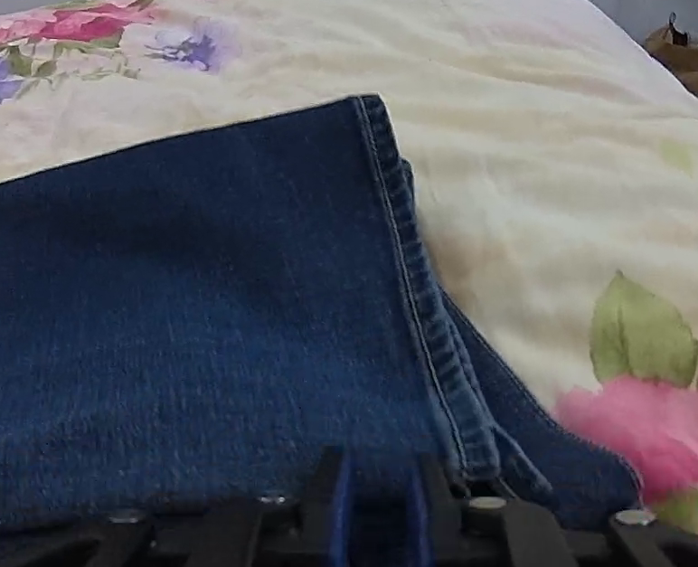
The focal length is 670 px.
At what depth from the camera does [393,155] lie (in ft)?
0.85

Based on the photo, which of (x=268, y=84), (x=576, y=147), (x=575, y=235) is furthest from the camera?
(x=268, y=84)

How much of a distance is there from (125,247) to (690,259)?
0.718 feet

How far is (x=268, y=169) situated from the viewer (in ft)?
0.85

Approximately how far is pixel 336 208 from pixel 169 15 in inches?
16.85

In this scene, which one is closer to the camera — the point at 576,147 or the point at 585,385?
the point at 585,385

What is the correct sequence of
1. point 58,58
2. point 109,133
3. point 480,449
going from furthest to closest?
1. point 58,58
2. point 109,133
3. point 480,449

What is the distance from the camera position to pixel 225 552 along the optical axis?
0.261ft

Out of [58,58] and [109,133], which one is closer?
[109,133]

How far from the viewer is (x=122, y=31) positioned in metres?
0.56

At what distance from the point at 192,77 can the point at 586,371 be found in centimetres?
34.2

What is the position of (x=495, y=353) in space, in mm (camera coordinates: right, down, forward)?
(48, 23, 220)

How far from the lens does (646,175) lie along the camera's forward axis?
0.30 meters

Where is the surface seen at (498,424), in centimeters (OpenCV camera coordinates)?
(4.3, 4.0, 18.9)

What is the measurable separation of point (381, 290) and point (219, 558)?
158mm

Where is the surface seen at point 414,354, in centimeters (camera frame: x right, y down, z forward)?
(2.1, 2.2, 21.2)

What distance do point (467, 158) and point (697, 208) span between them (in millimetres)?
111

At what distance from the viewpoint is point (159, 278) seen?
0.24 meters

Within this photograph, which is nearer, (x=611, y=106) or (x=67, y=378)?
(x=67, y=378)

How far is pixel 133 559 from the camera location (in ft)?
0.26

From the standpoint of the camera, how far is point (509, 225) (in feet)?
0.91

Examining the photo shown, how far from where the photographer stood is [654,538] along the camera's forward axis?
80mm
